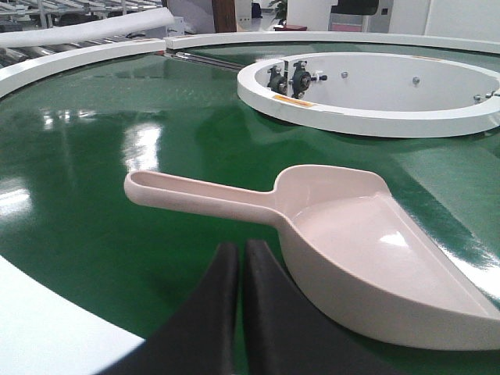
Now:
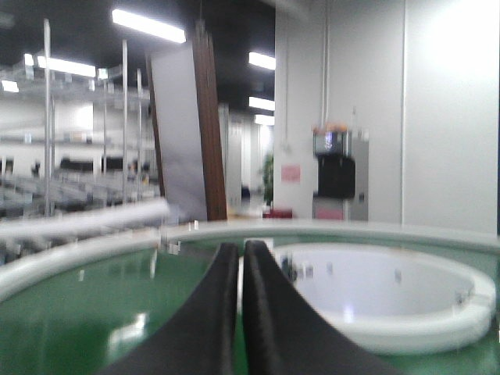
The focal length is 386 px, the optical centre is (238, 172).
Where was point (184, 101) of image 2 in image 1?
out of view
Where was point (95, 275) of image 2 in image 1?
[101, 74]
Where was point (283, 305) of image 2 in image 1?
on the gripper
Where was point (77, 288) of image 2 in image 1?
[84, 85]
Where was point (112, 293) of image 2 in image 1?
[120, 89]
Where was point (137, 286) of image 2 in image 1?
[144, 84]
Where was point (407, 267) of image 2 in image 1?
[427, 71]
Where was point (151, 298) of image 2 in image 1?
[160, 94]
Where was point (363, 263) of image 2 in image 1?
[380, 69]
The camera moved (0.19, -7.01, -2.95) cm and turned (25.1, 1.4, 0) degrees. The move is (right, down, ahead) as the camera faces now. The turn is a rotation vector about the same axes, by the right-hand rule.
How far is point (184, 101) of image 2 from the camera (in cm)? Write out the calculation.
Match in image 1: out of view, so can't triangulate
Depth ≈ 213.3 cm
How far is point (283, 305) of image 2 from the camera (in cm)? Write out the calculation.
Match in image 1: it moves with the camera, so can't triangulate
Depth ≈ 8.0 cm
